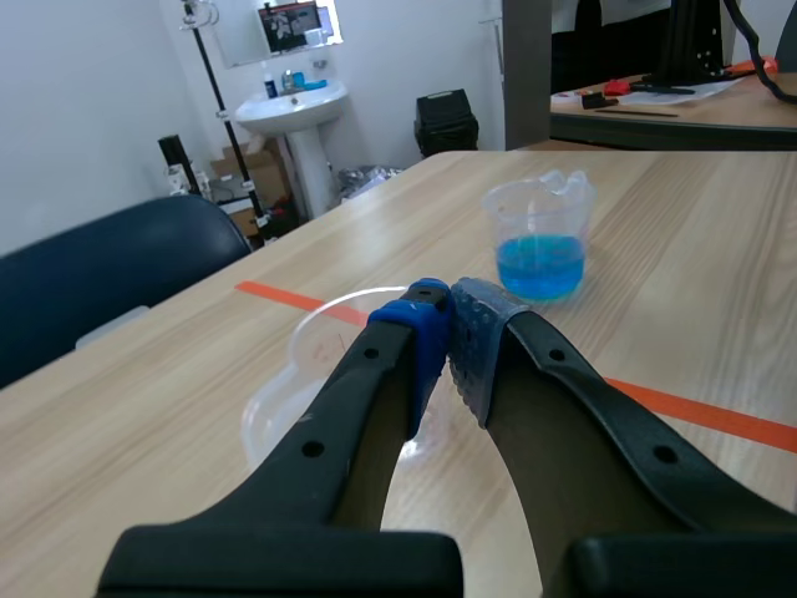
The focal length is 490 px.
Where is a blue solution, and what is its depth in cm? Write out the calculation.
Position in the image: (541, 267)
Edges: (498, 267), (583, 267)
Size in the image = 583 − 498 = 85 px
Real size ≈ 7.2 cm
Distance = focal length × real size / size in the image = 490 × 7.2 / 85 = 41.5 cm
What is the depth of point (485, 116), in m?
2.578
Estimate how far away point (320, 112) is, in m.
2.320
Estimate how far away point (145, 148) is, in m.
2.099
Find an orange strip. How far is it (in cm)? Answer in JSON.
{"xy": [724, 420], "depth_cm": 28.3}
